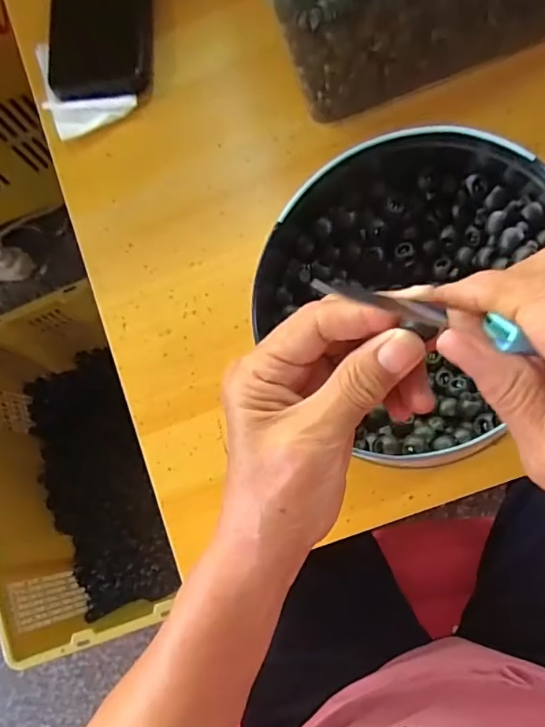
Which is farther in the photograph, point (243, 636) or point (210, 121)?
point (210, 121)

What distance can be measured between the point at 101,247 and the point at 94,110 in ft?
0.352

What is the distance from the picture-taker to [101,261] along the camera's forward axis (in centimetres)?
43.9

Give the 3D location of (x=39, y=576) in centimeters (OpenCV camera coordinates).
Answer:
(-34.7, 32.0, 77.5)

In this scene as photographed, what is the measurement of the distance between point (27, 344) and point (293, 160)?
1.866 ft

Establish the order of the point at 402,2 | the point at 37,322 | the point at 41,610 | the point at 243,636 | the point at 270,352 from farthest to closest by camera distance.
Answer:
the point at 37,322 → the point at 41,610 → the point at 402,2 → the point at 243,636 → the point at 270,352

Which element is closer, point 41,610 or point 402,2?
point 402,2

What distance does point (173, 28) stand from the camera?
48.4 cm

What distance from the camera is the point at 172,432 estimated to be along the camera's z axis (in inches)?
15.70

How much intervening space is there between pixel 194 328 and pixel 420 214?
178 mm

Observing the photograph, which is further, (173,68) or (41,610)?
(41,610)

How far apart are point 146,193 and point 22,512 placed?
574mm

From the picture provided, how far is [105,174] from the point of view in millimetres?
463

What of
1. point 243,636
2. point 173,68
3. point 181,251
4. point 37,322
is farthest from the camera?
point 37,322

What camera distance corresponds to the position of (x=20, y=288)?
1.108 m

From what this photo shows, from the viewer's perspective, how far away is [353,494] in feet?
1.169

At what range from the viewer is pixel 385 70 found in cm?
38.9

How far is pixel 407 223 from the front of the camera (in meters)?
0.359

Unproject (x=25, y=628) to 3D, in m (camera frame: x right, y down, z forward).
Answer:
(-0.339, 0.366, 0.701)

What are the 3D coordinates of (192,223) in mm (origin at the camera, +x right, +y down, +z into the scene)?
(-59, -101, 438)

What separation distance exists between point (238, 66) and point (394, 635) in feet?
1.630

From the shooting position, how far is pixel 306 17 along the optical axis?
342mm

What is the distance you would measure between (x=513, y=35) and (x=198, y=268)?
0.870 feet
